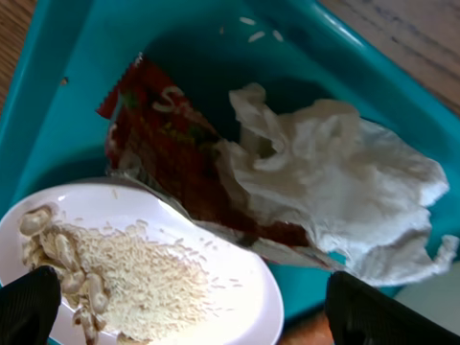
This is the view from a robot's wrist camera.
Operator: How far left or right, up or down, and forward or back must the fingertips move to reach the tissue at (x=321, y=172), in m? No need to be exact. Digits only. Positive means right and down and forward.
Robot: 0.04, -0.03, 0.02
Operator: Based on this wrist cam shot, is the tray at (x=87, y=37) left of where the TCP is now?
Robot: Yes
Operator: The plate at (x=102, y=202), left or right of the fingertips, and how much, in m? No need to be exact. Digits only. Count right as positive.
Robot: -0.05
Operator: From the fingertips, how far forward (along the gripper axis) is the plate at (x=102, y=202), in m? No need to be exact. Digits only.
Robot: 0.08
